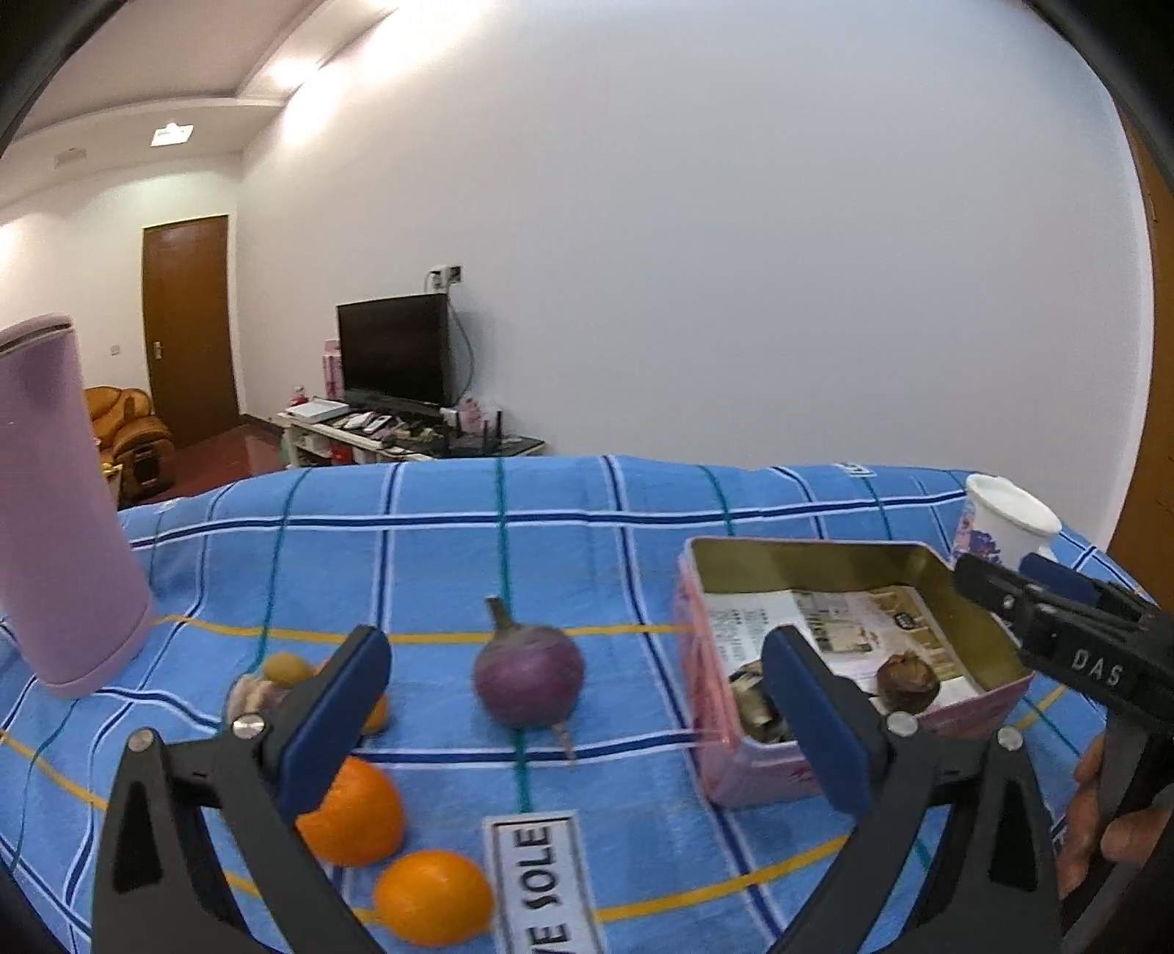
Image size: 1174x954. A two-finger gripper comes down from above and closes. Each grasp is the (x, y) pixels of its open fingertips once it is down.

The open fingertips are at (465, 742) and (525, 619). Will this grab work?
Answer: Yes

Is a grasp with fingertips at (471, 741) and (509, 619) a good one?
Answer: Yes

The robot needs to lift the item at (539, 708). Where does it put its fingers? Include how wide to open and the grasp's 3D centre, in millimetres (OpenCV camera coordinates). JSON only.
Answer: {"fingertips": [[434, 702], [612, 649]], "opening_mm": 89, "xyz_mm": [-22, 80, 194]}

